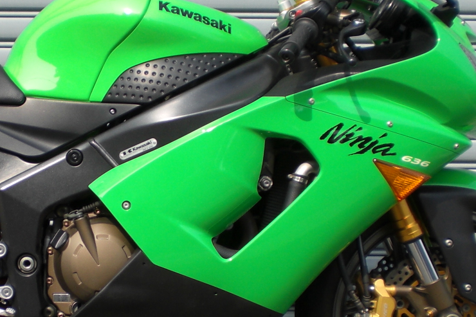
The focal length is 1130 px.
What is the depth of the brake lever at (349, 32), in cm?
214.0
